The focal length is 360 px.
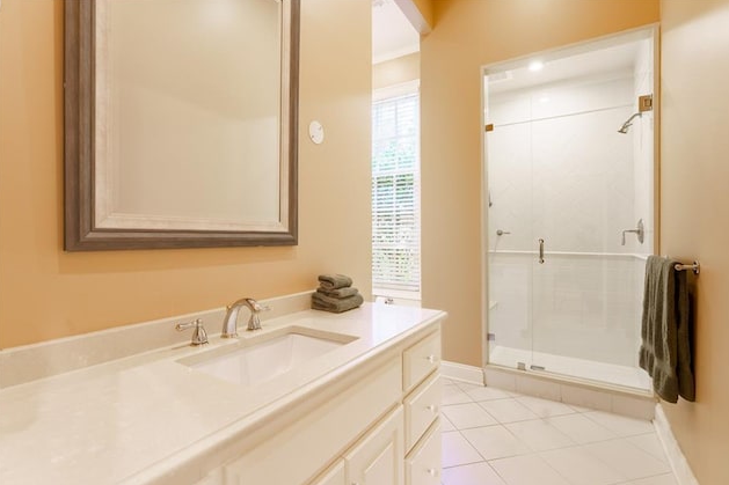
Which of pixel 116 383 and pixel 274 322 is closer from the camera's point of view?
pixel 116 383

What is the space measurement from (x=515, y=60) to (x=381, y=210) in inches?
73.2

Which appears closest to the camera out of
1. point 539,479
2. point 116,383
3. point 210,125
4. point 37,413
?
point 37,413

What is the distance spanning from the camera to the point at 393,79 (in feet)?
12.3

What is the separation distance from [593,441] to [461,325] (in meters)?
1.04

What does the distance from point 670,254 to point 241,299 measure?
2132mm

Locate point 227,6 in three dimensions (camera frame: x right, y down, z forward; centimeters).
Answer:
(-46, -79, 119)

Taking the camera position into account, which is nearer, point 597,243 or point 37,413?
point 37,413

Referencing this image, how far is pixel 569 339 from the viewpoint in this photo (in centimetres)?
296

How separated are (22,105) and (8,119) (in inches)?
1.7

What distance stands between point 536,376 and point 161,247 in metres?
2.52

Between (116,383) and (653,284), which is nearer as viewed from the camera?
(116,383)

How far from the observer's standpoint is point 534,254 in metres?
3.04

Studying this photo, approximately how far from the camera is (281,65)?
138 cm

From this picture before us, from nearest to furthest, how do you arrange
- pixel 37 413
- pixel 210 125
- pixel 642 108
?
pixel 37 413 < pixel 210 125 < pixel 642 108

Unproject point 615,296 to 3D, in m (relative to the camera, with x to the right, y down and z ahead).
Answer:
(1.99, 0.43, 2.81)

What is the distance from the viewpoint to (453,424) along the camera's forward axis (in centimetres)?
214

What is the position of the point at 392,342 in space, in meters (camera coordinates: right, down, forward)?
(0.08, 0.30, 1.07)

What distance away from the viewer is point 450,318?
2794mm

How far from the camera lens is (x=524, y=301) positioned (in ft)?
9.98

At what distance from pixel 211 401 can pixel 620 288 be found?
3.12m

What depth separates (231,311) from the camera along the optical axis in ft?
3.66

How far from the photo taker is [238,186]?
124cm
